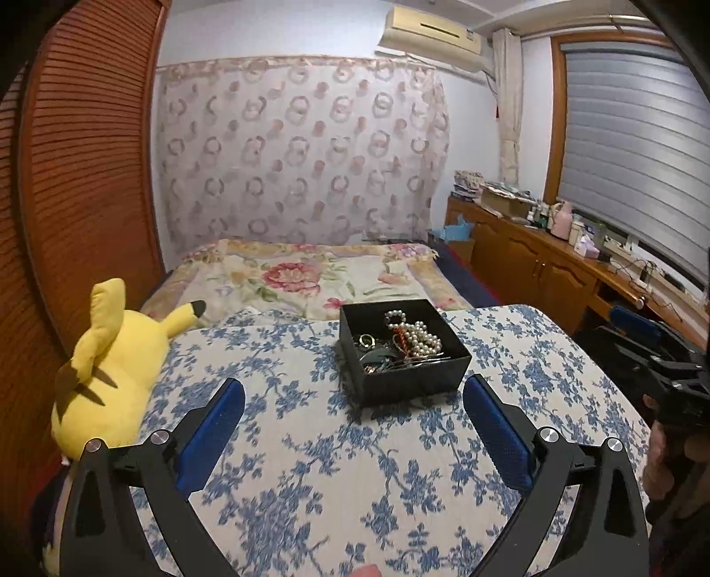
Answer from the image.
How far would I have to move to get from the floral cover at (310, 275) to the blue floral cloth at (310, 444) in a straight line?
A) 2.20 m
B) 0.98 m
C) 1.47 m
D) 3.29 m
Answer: B) 0.98 m
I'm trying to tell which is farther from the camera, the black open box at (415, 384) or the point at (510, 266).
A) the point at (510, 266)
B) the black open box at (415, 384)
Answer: A) the point at (510, 266)
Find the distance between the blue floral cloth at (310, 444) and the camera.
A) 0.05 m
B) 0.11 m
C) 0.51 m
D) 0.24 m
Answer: D) 0.24 m
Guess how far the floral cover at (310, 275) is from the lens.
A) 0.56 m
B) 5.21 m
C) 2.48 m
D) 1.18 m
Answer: D) 1.18 m
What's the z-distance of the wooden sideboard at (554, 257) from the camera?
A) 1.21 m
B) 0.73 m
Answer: A) 1.21 m
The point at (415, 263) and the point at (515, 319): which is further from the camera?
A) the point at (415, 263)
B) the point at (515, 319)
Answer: A) the point at (415, 263)
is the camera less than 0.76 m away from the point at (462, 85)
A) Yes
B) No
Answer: B) No
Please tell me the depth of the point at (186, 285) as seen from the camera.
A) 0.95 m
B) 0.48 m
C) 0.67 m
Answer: A) 0.95 m
